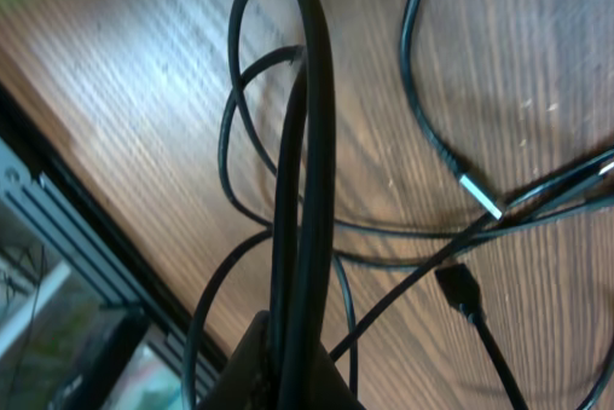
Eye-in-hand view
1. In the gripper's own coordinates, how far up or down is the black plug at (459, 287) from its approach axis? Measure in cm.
Down by 8.2 centimetres
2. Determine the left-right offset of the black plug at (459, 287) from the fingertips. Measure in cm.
Right by 10.5 centimetres
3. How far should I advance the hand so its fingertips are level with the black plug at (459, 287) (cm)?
Approximately 11.6 centimetres
